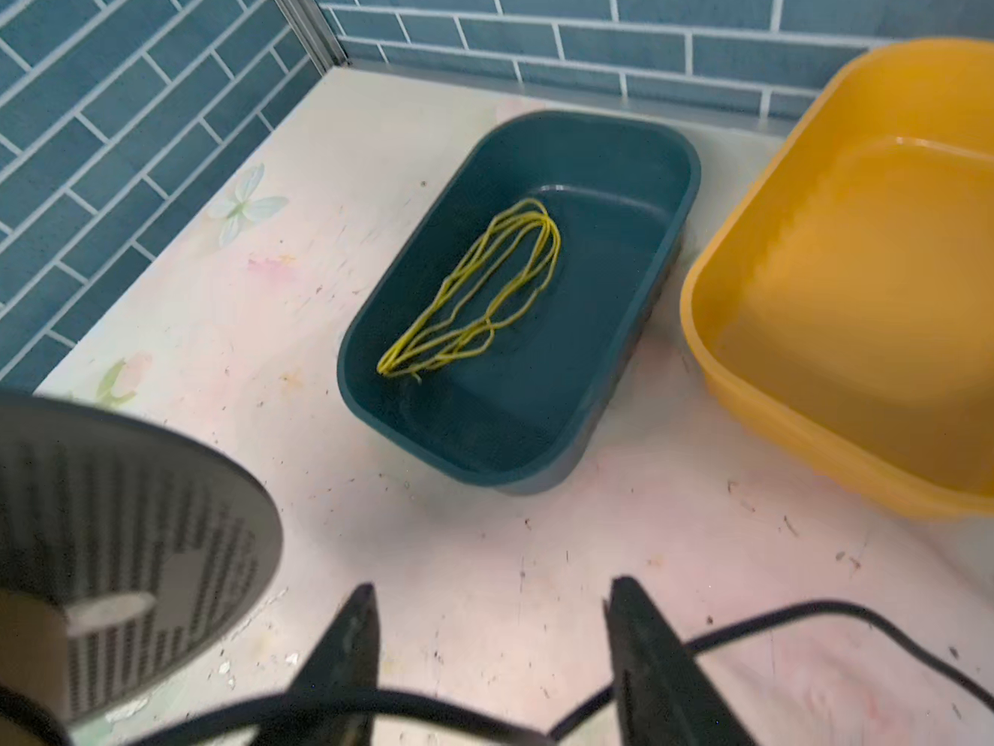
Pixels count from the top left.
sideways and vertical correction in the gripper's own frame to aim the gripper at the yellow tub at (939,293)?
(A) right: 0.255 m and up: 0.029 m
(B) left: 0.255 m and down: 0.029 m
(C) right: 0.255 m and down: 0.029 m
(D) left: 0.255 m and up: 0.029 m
C

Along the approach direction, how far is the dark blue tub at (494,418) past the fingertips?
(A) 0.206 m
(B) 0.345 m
A

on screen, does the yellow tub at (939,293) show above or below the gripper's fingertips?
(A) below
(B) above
B

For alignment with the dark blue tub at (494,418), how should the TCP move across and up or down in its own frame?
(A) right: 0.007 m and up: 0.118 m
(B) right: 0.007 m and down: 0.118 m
B

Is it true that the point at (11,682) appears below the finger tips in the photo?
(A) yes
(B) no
A

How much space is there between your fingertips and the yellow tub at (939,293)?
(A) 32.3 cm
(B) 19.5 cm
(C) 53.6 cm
A

